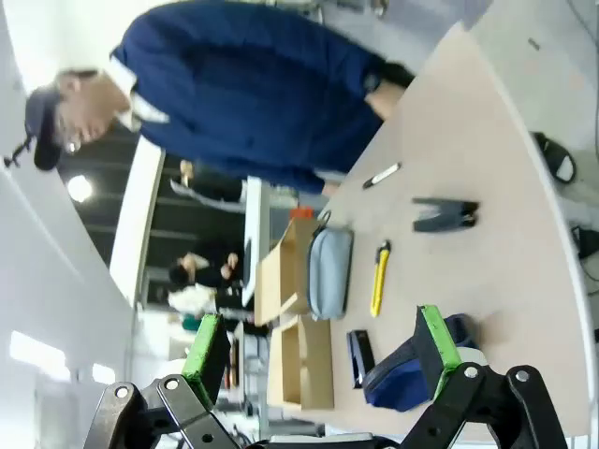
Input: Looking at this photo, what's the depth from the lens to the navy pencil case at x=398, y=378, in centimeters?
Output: 41.7 cm
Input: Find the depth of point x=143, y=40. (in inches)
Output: 24.9 in
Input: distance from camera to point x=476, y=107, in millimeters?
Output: 414 mm
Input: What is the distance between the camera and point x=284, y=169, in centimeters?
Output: 96.1 cm
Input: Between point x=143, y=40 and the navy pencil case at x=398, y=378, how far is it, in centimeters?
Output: 82.9 cm
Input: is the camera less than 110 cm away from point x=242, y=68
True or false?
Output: True
